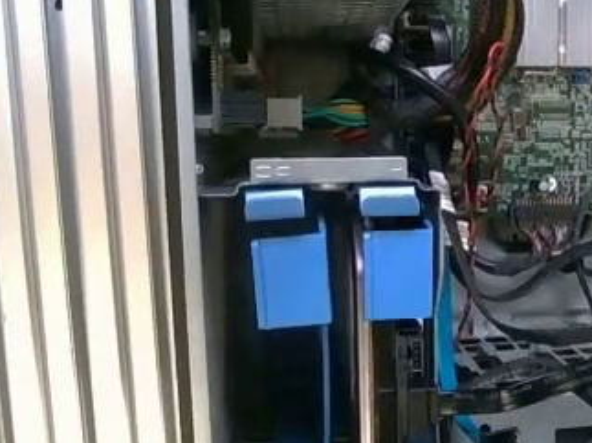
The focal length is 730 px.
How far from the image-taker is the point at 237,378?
32.1cm

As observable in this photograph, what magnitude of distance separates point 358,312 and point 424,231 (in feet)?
0.102

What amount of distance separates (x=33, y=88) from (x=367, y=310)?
217 millimetres

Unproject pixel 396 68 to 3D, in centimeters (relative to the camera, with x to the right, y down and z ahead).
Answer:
(3.7, -5.6, 26.5)

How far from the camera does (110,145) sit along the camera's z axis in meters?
0.354

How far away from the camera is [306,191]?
0.680 feet

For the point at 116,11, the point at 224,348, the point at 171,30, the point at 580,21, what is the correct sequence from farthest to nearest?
the point at 116,11, the point at 580,21, the point at 224,348, the point at 171,30

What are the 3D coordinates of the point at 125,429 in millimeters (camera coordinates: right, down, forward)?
(-82, 102, 366)

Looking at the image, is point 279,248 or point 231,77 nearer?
point 279,248

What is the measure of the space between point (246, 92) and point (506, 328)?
190 millimetres

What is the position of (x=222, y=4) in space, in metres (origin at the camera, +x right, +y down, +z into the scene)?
(-0.021, -0.064, 0.220)

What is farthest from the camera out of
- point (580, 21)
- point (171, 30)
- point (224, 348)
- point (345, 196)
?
point (580, 21)

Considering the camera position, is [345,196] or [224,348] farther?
[224,348]

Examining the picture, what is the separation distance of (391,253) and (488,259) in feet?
0.518

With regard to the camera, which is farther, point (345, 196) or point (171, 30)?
point (345, 196)

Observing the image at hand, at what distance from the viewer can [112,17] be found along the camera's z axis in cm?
34.9

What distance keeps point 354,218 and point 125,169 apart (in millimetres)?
171

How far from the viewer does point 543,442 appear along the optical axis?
27.2 centimetres

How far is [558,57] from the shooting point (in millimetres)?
327

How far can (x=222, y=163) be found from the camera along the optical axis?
0.691ft

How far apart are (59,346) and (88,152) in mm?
93

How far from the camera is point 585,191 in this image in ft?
1.117

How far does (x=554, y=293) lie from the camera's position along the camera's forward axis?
0.356 meters
